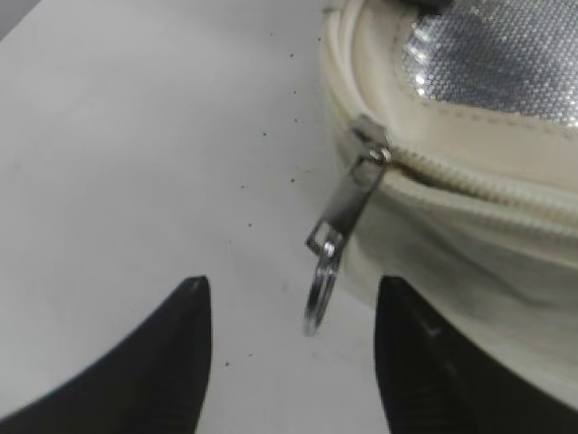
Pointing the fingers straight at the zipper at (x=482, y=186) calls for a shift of 4 centimetres right and 4 centimetres up.
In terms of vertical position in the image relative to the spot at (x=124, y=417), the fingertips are further up.
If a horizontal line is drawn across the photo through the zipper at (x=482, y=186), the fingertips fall below it.
